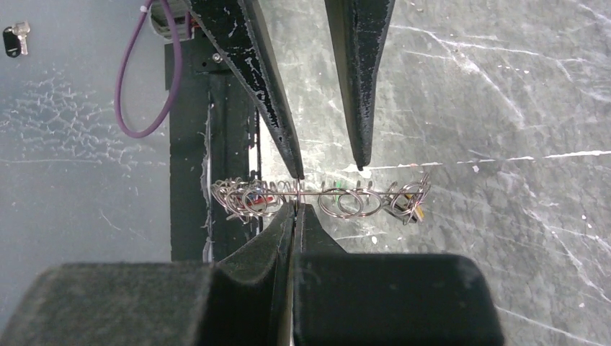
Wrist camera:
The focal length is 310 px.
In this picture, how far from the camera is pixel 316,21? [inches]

15.8

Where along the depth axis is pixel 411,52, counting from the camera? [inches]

15.0

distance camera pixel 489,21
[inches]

14.6

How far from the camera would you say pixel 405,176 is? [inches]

14.5

